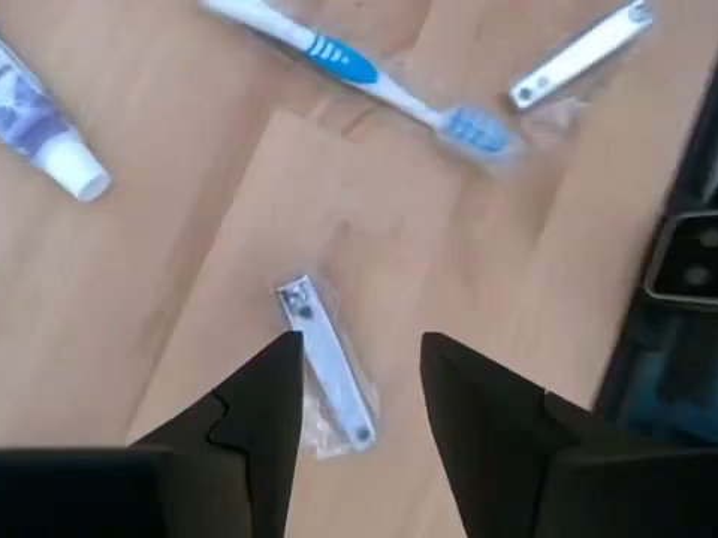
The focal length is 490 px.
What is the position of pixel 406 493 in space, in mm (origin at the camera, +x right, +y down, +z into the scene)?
(21, 103, 222)

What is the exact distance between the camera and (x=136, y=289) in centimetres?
19.6

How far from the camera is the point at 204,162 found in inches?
8.03

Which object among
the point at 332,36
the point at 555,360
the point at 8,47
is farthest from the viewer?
the point at 555,360

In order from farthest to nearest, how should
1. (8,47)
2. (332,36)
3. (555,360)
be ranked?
(555,360) → (332,36) → (8,47)

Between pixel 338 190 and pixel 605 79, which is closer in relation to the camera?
pixel 338 190

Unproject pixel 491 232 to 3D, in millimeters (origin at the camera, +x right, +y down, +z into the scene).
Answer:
(62, -17, 236)

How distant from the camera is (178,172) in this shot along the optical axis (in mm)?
201

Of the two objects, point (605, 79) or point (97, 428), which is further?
point (605, 79)

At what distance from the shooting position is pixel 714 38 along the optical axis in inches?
10.68

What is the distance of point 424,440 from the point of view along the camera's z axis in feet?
0.739

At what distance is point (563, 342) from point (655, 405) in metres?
0.055

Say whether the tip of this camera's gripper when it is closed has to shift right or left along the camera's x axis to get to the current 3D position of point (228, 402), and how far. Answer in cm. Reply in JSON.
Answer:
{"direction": "left", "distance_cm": 2.1}

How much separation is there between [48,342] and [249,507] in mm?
169

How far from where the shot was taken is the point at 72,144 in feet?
0.574

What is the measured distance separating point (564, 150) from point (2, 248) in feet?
0.847

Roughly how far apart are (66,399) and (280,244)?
10.9cm

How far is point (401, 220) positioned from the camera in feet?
0.740

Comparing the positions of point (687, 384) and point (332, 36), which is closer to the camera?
point (332, 36)

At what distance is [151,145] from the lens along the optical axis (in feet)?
0.652

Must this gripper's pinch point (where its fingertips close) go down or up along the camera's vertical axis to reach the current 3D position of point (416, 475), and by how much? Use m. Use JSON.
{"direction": "down", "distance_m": 0.075}

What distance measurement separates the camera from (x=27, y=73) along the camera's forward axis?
17.8 cm

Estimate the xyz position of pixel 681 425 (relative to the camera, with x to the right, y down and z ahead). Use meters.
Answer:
(0.158, 0.077, 0.248)

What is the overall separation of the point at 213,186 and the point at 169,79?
4.9 centimetres

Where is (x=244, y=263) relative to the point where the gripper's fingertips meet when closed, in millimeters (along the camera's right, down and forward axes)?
(-51, -22, 97)

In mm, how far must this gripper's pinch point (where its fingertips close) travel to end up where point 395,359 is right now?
116

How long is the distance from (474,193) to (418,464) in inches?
5.08
